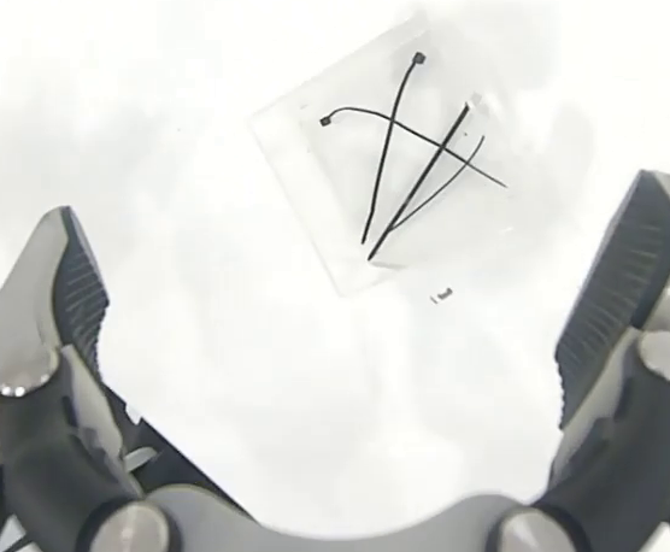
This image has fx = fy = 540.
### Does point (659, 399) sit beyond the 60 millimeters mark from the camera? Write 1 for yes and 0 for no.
1

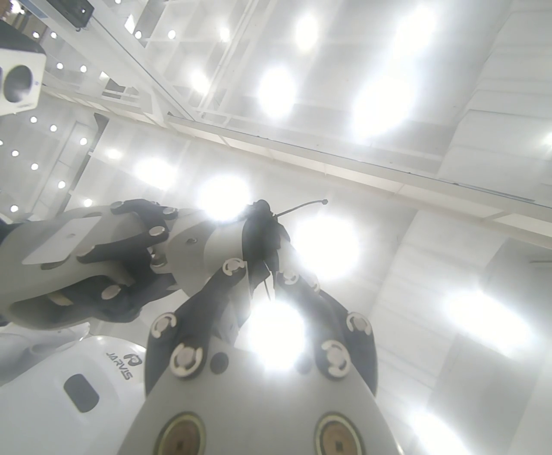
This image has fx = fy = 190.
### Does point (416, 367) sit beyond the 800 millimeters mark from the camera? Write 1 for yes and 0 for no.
1

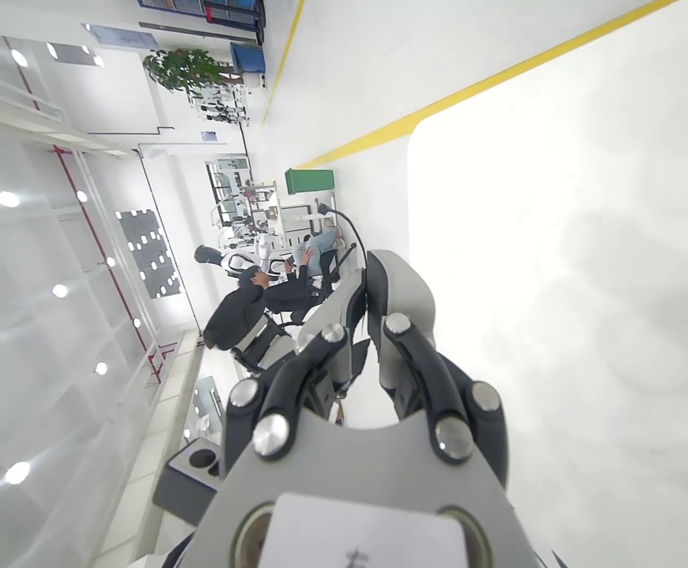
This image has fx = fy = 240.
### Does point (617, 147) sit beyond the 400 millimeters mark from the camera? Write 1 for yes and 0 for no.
0

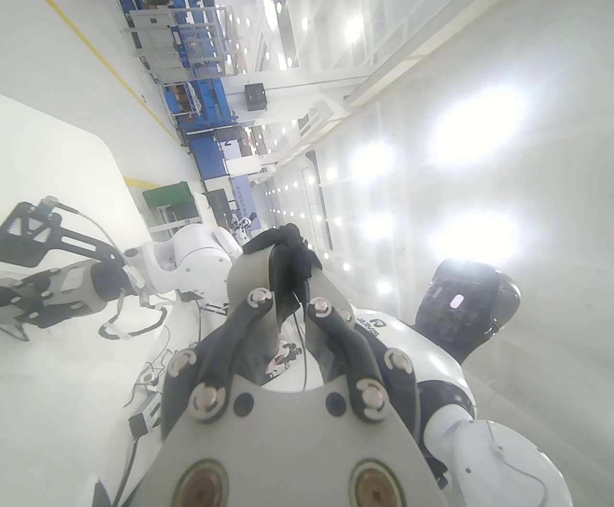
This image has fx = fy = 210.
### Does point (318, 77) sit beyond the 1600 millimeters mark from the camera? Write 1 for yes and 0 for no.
1

